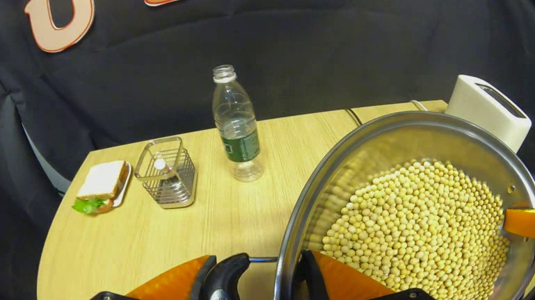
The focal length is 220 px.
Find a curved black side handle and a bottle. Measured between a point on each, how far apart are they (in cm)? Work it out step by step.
Curved black side handle: pixel (220, 298), depth: about 8.7 cm
Bottle: pixel (232, 106), depth: about 29.2 cm
Difference across the image: about 15.3 cm
Depth difference = 29.2 - 8.7 = 20.5 cm
Straight-line distance = sqrt(difference across the image^2 + depth difference^2) = sqrt(15.3^2 + 20.5^2) = 25.6 cm
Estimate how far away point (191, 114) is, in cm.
61.2
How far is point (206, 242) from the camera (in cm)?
29.1
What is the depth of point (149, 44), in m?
0.42
